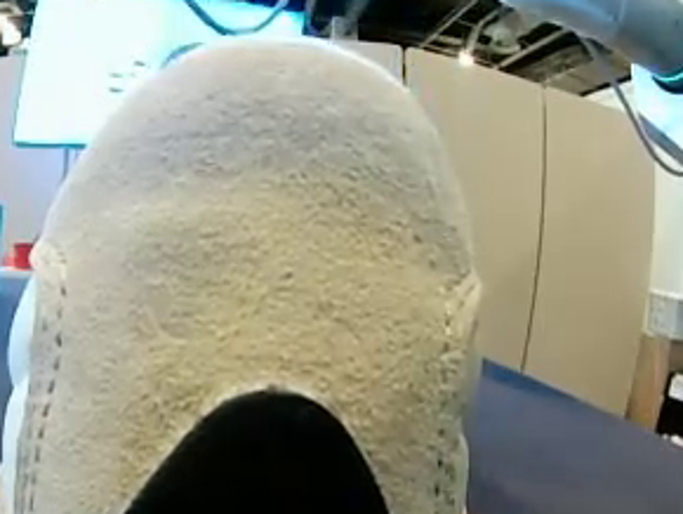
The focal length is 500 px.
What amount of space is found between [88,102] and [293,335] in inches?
71.70

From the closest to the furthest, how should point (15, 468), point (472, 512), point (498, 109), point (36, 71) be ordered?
point (15, 468)
point (472, 512)
point (36, 71)
point (498, 109)

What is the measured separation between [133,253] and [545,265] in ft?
8.676

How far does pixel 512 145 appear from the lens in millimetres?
2410

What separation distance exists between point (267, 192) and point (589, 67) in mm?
5323

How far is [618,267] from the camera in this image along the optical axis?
2556 millimetres

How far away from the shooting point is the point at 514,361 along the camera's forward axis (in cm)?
244.6

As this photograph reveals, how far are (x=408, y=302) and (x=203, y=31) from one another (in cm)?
190.6

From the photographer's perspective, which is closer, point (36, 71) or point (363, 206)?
point (363, 206)

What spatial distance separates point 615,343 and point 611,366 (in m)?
0.136

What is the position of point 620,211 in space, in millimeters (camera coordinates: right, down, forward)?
(1628, -305, 2548)

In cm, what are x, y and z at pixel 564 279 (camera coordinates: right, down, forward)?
(120.4, 8.3, 248.8)

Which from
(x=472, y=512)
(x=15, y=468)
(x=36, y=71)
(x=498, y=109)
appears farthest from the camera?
(x=498, y=109)

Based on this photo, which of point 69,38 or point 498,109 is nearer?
point 69,38

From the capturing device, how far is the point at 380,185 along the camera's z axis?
6.7cm

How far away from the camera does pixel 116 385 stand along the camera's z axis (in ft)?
0.176

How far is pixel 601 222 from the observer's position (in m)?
2.527

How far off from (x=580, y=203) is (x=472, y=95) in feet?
2.678

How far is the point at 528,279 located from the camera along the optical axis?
2445 mm

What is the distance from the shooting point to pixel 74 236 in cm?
5.9

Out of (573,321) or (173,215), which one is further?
(573,321)

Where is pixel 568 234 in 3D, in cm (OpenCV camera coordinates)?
(123.2, -14.9, 248.7)

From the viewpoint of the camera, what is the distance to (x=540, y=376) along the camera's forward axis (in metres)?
2.479
